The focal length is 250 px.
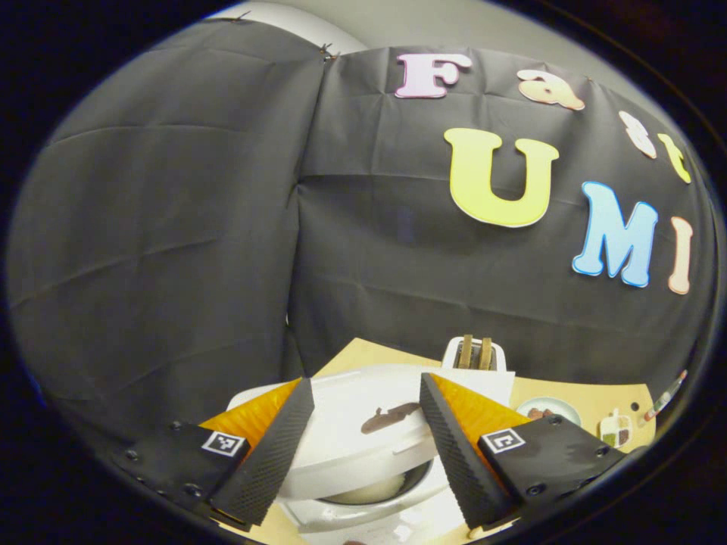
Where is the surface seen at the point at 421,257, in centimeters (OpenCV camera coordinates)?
(17.1, -5.0, 70.0)

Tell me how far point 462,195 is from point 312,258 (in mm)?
564

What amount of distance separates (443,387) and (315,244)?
2.580ft

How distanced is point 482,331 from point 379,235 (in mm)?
472

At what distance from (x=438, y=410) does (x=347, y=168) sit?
823mm

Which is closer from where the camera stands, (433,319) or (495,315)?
(495,315)

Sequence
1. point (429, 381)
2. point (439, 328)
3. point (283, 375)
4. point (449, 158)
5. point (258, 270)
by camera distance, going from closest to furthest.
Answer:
point (429, 381) → point (449, 158) → point (439, 328) → point (258, 270) → point (283, 375)

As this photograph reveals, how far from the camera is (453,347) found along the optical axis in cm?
46.2

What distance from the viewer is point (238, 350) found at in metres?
0.771

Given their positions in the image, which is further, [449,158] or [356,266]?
[356,266]

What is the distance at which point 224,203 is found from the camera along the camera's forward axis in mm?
630

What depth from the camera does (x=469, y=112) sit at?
54.3cm

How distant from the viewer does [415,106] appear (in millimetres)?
616

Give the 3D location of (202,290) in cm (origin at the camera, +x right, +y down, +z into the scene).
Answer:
(-49.9, 6.0, 62.9)

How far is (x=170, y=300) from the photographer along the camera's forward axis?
0.539 m

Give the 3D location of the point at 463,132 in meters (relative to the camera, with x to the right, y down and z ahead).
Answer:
(0.297, -0.478, 0.563)

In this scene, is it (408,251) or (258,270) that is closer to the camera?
(408,251)

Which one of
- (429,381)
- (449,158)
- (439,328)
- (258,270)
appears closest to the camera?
(429,381)

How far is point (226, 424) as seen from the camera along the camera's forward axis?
0.078 meters

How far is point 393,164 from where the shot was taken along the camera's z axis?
0.687 meters

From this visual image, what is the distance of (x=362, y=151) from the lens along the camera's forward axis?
72.5cm

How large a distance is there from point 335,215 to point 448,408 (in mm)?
778

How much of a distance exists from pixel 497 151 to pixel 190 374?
49.69 inches
